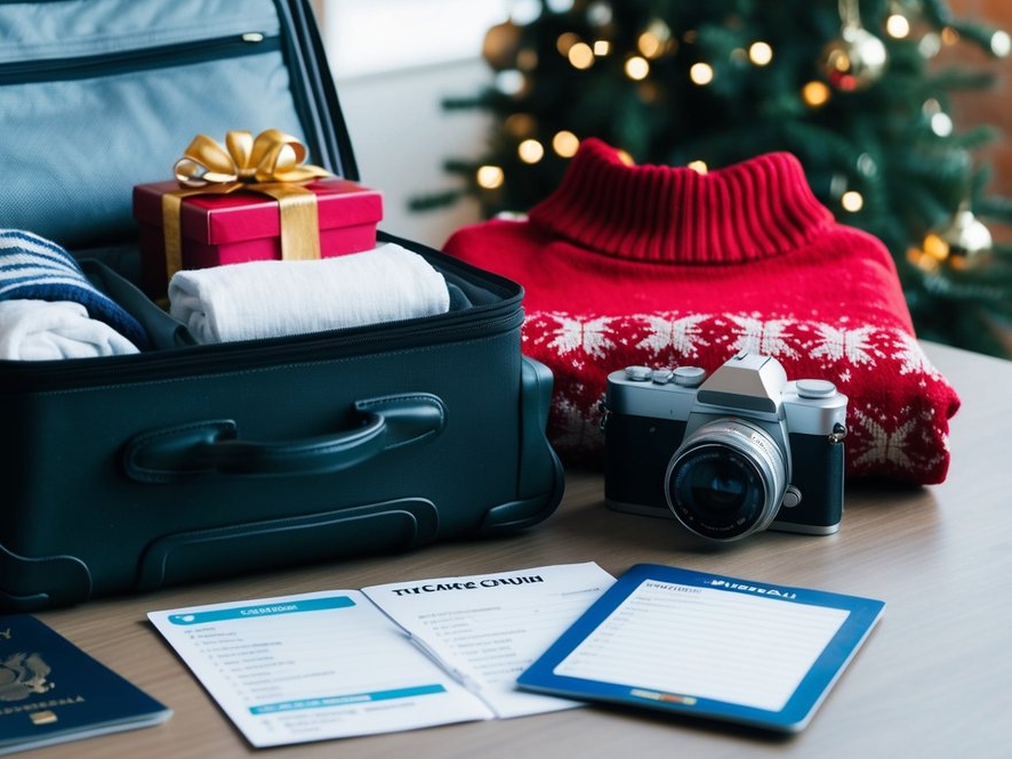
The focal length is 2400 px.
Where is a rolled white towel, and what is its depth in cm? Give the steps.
Position in the image: (305, 296)
Endpoints: (170, 307), (444, 284)
Size in the image = sqrt((444 - 170)^2 + (307 - 284)^2) = 275 px
Real size: about 16.2 cm
Distance = focal length * real size / size in the image = 2400 * 16.2 / 275 = 141.4 cm
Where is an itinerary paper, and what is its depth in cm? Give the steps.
Position in the image: (382, 650)
Endpoints: (199, 675), (610, 583)
Size in the image = sqrt((610 - 199)^2 + (675 - 583)^2) = 421 px
Real size: about 22.8 cm
Distance = focal length * real size / size in the image = 2400 * 22.8 / 421 = 130.0 cm
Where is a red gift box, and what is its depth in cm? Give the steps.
Position in the image: (249, 225)
Endpoints: (141, 236), (379, 214)
Size in the image = sqrt((379 - 141)^2 + (236 - 214)^2) = 239 px
Real size: about 15.4 cm
Distance = focal length * real size / size in the image = 2400 * 15.4 / 239 = 154.6 cm
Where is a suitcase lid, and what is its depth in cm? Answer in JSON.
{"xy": [43, 87], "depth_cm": 165.4}
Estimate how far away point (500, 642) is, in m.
1.31
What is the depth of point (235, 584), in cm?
138.7
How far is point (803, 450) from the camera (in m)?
1.42
